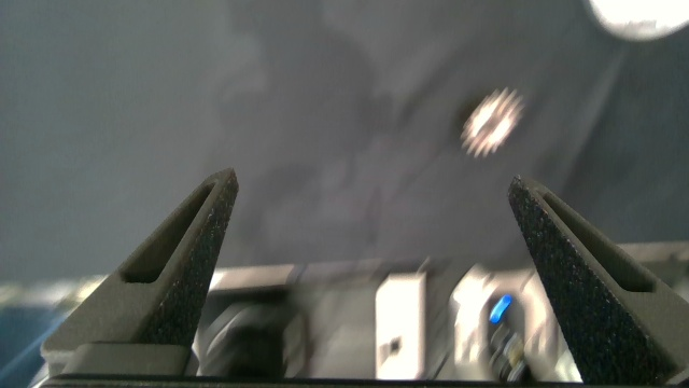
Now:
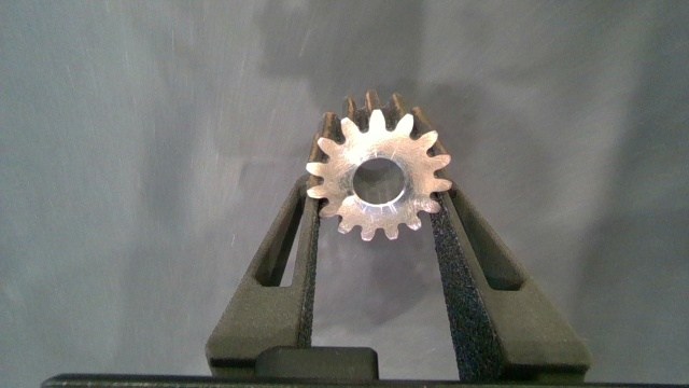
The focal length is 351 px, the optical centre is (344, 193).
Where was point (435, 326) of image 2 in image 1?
[493, 202]
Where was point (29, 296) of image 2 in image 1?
[279, 153]
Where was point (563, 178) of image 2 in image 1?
[576, 125]
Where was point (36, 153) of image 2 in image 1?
[333, 64]
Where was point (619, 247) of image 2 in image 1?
[590, 167]
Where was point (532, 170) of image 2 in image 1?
[564, 118]
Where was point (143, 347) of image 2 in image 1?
[330, 197]
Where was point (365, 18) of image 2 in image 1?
[519, 29]
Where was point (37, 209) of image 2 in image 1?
[315, 97]
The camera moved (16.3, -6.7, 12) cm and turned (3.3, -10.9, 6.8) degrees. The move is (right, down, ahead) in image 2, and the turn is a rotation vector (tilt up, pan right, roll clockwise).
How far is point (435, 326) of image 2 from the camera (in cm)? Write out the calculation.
Same point in image 1: (493, 202)
Lens distortion: small
With the camera's turn undone = (493, 202) rotated by (-3.3, 10.9, -6.8) degrees = (581, 200)
Shift in x = 581 - 435 = 146 px
Pixels from centre = 581 - 344 = 237 px
Depth = (focal length * move right - pixels from centre * move ahead) / shift = (351 * 16.3 - 237 * 12) / 146 = (5721.3 - 2844) / 146 = 2877.3 / 146 = 19.7 cm
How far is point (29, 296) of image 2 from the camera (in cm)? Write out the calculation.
Same point in image 1: (279, 153)
Lens distortion: small
With the camera's turn undone = (279, 153) rotated by (-3.3, 10.9, -6.8) degrees = (344, 178)
Shift in x = 344 - 29 = 315 px
Pixels from centre = 344 - 344 = 0 px
Depth = (focal length * move right - pixels from centre * move ahead) / shift = (351 * 16.3 - 0 * 12) / 315 = (5721.3 - 0) / 315 = 5721.3 / 315 = 18.2 cm
